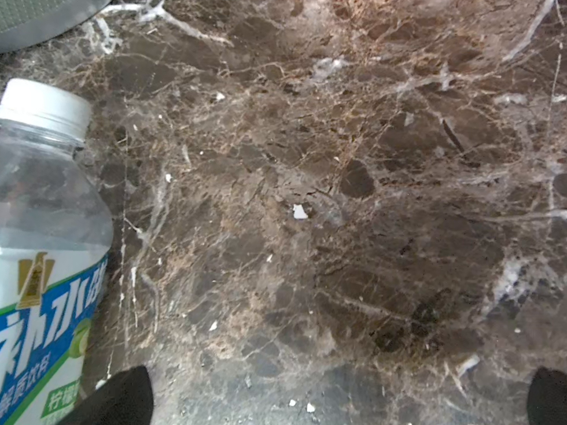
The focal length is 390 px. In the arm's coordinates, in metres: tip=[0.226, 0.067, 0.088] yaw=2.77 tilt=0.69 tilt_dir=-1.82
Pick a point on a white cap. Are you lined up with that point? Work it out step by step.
White cap: at (35, 104)
Where the gripper would land if lowered vertically: (350, 333)
Gap right in the image ≈ -0.120 m
Gap up in the image ≈ 0.086 m
Image right, in the arm's axes = (cos(yaw), sin(yaw)) = (cos(2.77), sin(2.77)) = (-0.932, 0.363)
Image up, in the arm's axes = (-sin(yaw), cos(yaw)) = (-0.363, -0.932)
Move = gap right × image right + gap up × image up = -0.120 × (-0.932, 0.363) + 0.086 × (-0.363, -0.932) = (0.081, -0.124) m
New position = tip + move = (0.226, 0.067) + (0.081, -0.124) = (0.307, -0.057) m
Distance to move = √(0.081² + (-0.124)²) = 0.148 m
Lined up (within 0.02 m)? 0.148 ≥ 0.02, so no
